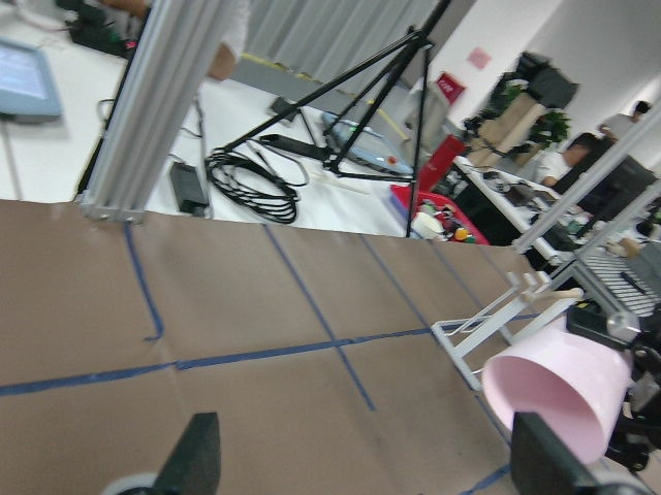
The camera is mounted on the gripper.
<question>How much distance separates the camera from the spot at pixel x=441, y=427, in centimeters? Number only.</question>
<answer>67.9</answer>
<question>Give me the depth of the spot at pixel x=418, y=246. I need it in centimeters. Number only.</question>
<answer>106.8</answer>
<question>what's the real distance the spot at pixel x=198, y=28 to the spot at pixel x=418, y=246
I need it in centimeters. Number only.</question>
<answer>71.8</answer>
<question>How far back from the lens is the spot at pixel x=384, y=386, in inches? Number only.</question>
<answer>26.5</answer>
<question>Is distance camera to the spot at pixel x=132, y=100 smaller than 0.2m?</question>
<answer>no</answer>
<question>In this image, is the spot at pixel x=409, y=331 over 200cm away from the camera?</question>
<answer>no</answer>
